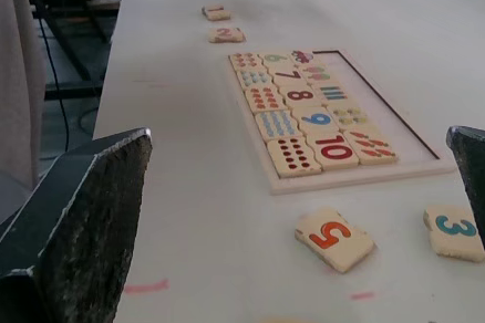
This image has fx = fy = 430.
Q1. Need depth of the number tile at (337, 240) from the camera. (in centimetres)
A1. 21.8cm

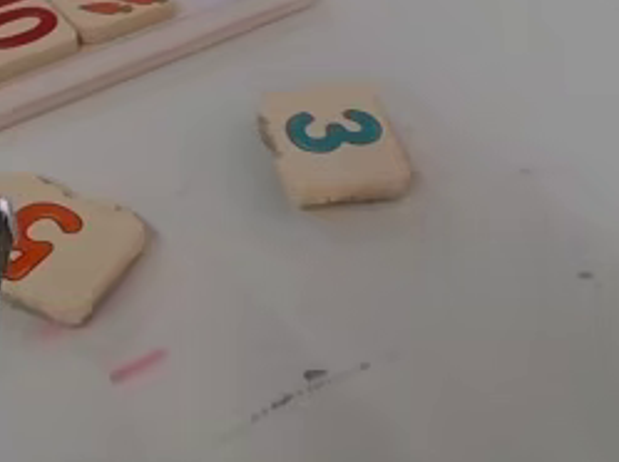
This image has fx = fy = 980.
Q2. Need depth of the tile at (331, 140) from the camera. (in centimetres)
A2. 21.2cm

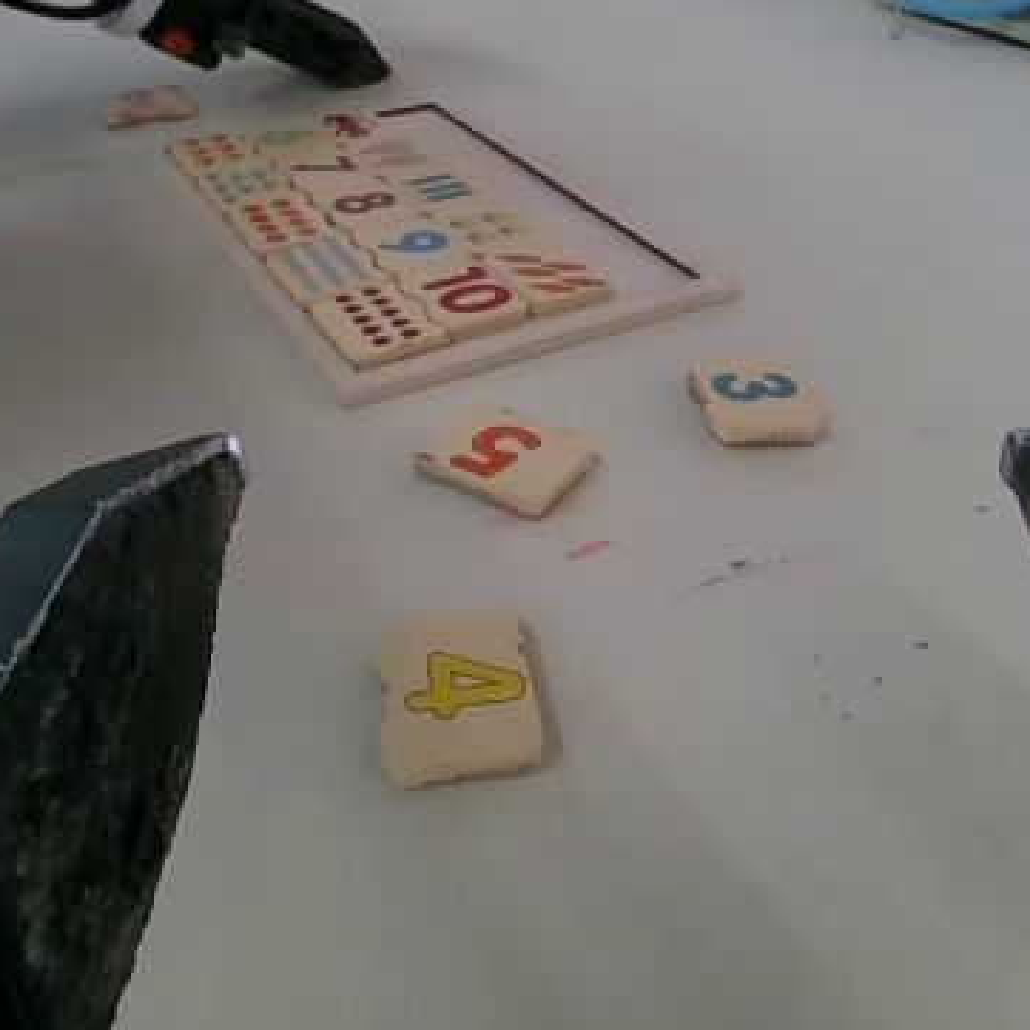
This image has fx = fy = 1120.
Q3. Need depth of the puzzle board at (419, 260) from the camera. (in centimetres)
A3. 33.6cm

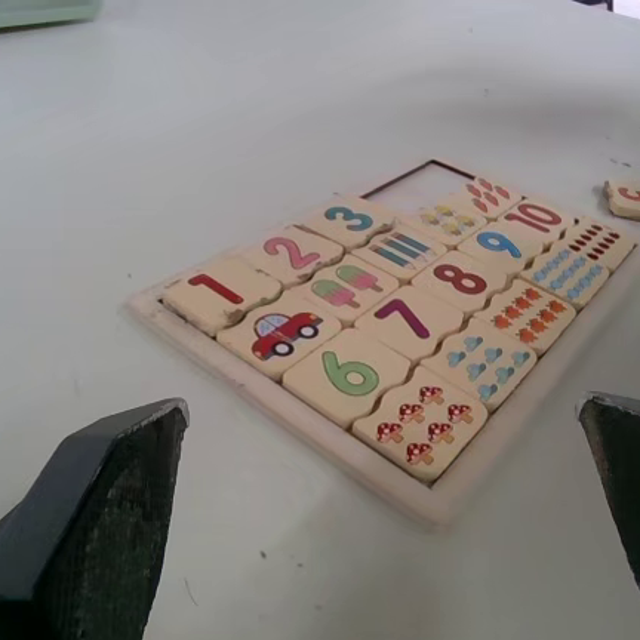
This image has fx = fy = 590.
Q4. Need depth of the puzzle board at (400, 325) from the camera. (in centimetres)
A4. 20.2cm

